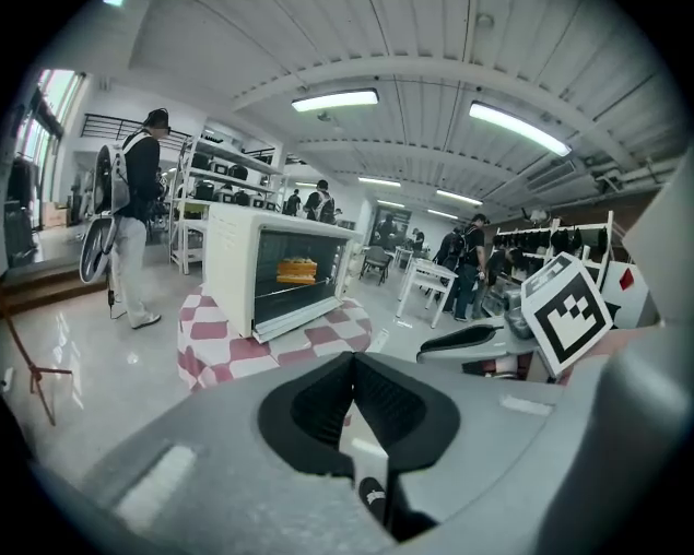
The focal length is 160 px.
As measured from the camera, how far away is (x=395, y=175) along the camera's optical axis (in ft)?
13.27

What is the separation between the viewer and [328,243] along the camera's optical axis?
532mm

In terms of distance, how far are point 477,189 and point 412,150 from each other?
2.22 m

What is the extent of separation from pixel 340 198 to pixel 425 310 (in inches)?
154.30

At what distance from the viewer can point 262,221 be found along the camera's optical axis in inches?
9.73

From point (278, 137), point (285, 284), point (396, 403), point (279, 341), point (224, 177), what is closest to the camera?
point (396, 403)

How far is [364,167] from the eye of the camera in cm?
393.1

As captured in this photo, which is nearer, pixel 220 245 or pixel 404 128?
pixel 220 245

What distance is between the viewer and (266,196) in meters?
3.02

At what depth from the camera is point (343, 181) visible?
14.721 ft

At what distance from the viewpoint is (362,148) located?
2869mm

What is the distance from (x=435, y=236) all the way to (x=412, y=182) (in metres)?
1.75

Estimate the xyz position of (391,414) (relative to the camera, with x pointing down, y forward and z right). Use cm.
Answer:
(6.7, 6.5, 2.1)

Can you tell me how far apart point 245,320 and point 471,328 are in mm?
373

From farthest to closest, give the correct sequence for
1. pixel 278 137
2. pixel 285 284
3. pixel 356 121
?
1. pixel 278 137
2. pixel 356 121
3. pixel 285 284

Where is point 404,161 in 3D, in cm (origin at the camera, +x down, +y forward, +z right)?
(-264.9, 313.9, 132.1)

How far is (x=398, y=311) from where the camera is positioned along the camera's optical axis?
2.19 metres

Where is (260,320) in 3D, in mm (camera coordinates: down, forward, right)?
(99, 343, -194)

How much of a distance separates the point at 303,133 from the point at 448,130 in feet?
9.29

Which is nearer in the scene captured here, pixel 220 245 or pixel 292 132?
pixel 220 245

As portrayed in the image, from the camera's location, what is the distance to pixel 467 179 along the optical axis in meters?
3.02

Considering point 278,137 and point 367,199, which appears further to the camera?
point 367,199

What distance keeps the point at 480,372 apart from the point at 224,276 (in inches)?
17.46
